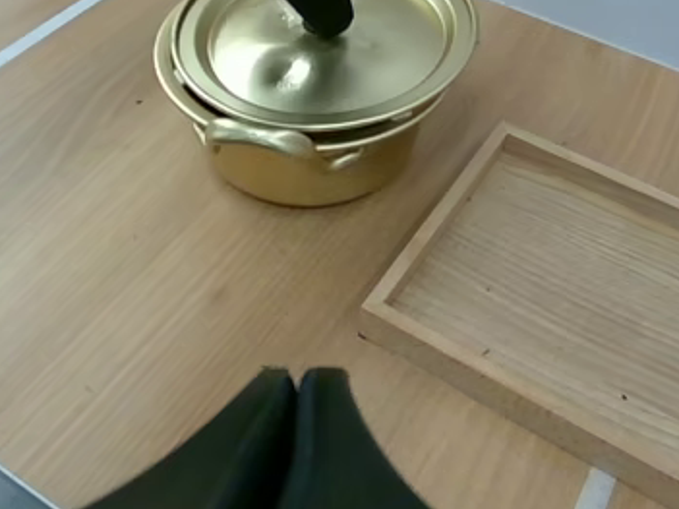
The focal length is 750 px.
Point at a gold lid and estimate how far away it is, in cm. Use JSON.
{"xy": [246, 55], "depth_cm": 39.8}
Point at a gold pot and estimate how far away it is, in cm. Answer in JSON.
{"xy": [306, 119], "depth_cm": 36.3}
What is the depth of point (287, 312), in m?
0.382
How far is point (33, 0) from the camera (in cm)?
54.2
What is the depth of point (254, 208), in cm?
42.7
